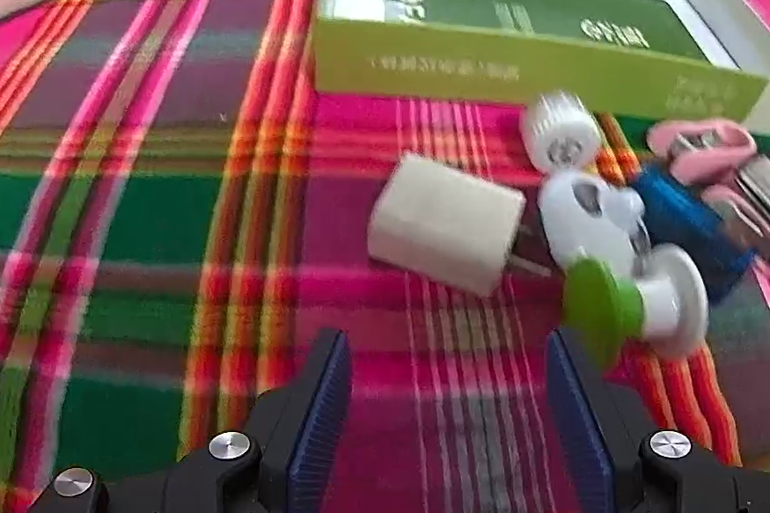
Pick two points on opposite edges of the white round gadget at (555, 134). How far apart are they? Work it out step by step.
Real size ~ 2.6 cm
Edges: (526, 148), (593, 118)
Size in the image = sqrt((593 - 526)**2 + (148 - 118)**2) = 73 px
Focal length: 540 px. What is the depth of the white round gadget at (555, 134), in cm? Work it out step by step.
Distance from the camera = focal length * real size / size in the image = 540 * 2.6 / 73 = 19.2 cm
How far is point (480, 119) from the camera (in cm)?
21.6
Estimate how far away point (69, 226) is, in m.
0.153
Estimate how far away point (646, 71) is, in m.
0.212
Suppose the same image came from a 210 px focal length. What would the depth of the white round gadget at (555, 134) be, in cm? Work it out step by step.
Distance from the camera = focal length * real size / size in the image = 210 * 2.6 / 73 = 7.5 cm
